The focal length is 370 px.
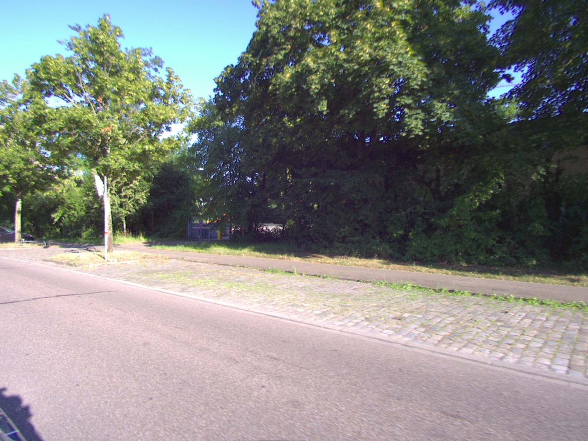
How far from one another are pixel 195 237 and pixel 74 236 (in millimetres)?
11313

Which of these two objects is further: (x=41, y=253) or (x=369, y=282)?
(x=41, y=253)

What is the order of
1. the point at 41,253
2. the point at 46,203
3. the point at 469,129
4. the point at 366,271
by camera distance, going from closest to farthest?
the point at 469,129, the point at 366,271, the point at 41,253, the point at 46,203

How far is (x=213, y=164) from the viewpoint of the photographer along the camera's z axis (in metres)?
23.3

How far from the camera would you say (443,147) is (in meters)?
16.8

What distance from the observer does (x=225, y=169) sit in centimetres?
2210

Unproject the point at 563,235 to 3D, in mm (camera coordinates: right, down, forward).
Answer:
(8967, 475, 12797)

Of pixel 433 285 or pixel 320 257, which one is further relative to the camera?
pixel 320 257

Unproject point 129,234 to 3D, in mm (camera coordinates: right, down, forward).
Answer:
(-13628, 1154, 29671)

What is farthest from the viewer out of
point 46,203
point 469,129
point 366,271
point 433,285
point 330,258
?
point 46,203

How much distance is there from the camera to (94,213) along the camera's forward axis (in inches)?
1196

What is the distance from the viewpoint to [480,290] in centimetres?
878

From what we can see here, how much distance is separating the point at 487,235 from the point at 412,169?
22.4 feet

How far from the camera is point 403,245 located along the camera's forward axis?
15386mm

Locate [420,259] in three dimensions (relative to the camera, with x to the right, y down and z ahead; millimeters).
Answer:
(4512, 1359, 13414)

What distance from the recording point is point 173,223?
31842 mm

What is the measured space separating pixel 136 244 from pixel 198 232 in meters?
7.02

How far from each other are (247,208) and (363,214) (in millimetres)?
6980

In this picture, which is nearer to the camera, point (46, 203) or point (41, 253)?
point (41, 253)

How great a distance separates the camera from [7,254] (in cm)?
2062

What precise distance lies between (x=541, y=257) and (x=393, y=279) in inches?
222

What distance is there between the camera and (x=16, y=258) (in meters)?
17.7

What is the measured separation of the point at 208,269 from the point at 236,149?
13022mm
